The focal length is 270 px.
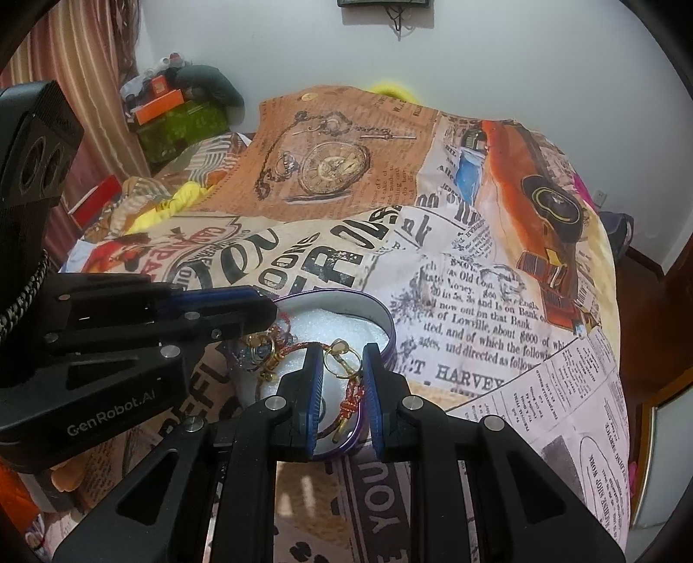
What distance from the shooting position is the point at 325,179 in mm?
431

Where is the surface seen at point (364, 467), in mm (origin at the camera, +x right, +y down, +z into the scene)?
(15, 100, 124)

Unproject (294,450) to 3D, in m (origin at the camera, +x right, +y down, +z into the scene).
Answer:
(-0.012, 0.046, 0.064)

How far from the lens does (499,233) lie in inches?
13.53

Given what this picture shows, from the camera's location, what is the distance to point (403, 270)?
0.20 metres

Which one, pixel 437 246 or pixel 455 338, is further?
pixel 437 246

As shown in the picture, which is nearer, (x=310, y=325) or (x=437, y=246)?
(x=310, y=325)

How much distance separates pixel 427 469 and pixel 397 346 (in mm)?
120

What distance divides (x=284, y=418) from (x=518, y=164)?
0.59 metres

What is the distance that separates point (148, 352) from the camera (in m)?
0.07

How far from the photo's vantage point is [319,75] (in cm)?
104.3

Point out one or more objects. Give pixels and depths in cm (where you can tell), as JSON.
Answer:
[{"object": "purple heart-shaped tin", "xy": [386, 323], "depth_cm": 14.8}, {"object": "red-and-gold cord bracelet", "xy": [353, 396]}]

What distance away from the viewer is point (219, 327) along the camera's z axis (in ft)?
0.34

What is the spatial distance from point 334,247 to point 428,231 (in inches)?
5.05

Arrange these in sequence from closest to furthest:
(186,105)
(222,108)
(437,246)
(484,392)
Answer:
(484,392)
(437,246)
(186,105)
(222,108)

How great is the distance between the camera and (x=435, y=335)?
170 millimetres

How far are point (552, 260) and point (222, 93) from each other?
167.1cm

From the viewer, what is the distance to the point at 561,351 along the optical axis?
144 mm
